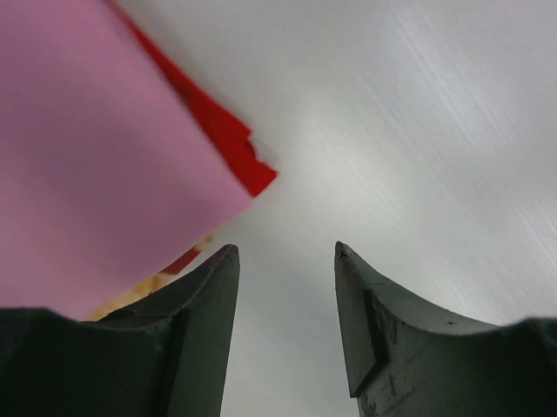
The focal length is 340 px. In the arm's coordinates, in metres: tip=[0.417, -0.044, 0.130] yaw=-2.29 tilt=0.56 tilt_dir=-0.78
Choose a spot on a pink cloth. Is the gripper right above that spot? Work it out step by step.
Pink cloth: pixel (109, 167)
Spot straight below the gripper: (280, 189)
Error right in the image ~ -0.107 m
Error up in the image ~ 0.026 m
Image right, in the arm's axes = (cos(yaw), sin(yaw)) = (cos(-2.29), sin(-2.29)) = (-0.659, -0.752)
Image up, in the arm's axes = (-sin(yaw), cos(yaw)) = (0.752, -0.659)
Move = error right * image right + error up * image up = -0.107 * (-0.659, -0.752) + 0.026 * (0.752, -0.659) = (0.090, 0.063) m
Goal = tip + move = (0.417, -0.044) + (0.090, 0.063) = (0.507, 0.019) m
Distance to move = sqrt(0.090**2 + 0.063**2) = 0.110 m
Lined up (within 0.02 m)? 0.110 >= 0.02, so no
